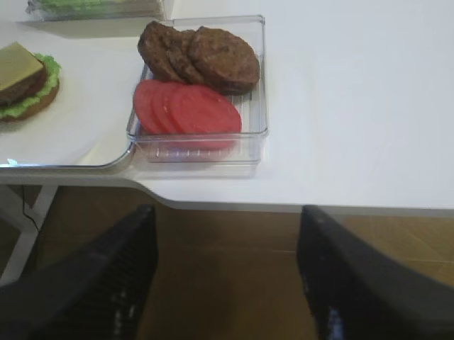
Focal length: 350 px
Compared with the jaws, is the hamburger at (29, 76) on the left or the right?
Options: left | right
left
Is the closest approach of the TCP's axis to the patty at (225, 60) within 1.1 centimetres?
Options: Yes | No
No
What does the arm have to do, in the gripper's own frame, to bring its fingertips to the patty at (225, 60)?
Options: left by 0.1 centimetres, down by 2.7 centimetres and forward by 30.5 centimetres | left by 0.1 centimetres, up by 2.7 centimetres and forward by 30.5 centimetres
left by 0.1 centimetres, up by 2.7 centimetres and forward by 30.5 centimetres
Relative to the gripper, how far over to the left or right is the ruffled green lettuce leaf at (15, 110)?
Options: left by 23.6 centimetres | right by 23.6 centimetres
left by 23.6 centimetres
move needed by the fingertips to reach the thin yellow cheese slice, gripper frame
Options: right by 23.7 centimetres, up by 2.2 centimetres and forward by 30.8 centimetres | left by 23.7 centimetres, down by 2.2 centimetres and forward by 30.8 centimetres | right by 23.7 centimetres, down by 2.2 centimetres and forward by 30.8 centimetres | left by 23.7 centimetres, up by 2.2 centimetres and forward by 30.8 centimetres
left by 23.7 centimetres, up by 2.2 centimetres and forward by 30.8 centimetres
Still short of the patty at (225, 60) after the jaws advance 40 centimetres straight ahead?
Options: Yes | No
No
